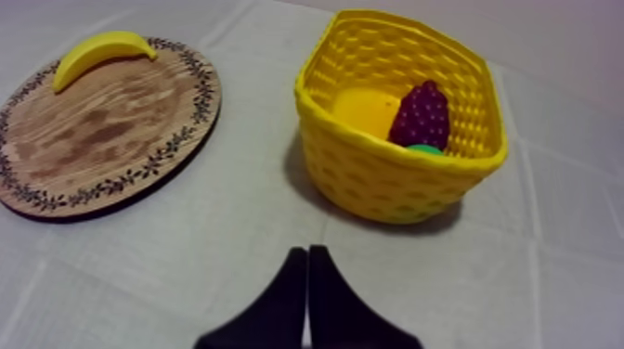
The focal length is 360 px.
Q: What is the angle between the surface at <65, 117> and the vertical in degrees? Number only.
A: 89
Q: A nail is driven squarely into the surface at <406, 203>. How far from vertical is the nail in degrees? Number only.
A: 82
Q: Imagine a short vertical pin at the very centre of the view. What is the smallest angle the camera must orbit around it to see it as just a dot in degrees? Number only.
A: 41
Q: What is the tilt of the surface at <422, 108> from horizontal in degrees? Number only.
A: 13
